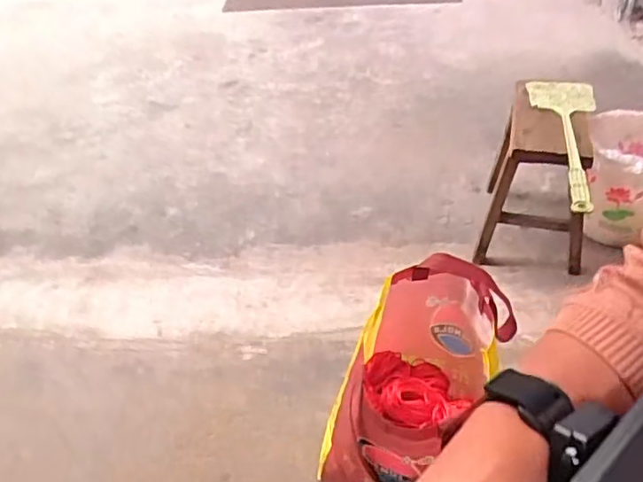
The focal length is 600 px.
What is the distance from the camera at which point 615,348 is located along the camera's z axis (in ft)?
1.045

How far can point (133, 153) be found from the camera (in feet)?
5.627

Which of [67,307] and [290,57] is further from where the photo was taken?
[290,57]

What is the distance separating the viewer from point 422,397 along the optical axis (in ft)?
2.616

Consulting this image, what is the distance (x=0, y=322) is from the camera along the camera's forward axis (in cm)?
120.1

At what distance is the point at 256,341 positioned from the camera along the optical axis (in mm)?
1116

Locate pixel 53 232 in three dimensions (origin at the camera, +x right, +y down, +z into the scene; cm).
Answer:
(-64.4, -2.0, 144.5)

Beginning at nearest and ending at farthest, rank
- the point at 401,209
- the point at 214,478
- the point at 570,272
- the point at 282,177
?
the point at 214,478 < the point at 570,272 < the point at 401,209 < the point at 282,177

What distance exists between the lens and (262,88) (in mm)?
1914

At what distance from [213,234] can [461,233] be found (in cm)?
56.4

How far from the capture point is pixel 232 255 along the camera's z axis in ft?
4.403

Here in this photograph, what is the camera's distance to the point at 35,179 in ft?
5.286

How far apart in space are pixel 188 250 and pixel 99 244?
0.234 meters

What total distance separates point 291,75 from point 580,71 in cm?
86.2

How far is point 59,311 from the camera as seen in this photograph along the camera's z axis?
1210 millimetres

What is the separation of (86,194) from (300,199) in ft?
1.980

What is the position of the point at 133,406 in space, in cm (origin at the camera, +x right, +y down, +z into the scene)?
(-32.1, 28.2, 102.7)

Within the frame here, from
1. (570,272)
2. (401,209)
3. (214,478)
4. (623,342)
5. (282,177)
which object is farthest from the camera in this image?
(282,177)

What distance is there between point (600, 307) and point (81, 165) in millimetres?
1569

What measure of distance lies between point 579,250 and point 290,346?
23.12 inches

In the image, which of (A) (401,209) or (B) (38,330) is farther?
(A) (401,209)

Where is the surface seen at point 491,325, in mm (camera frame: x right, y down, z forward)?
(210, 104, 740)

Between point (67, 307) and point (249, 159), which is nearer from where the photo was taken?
point (67, 307)
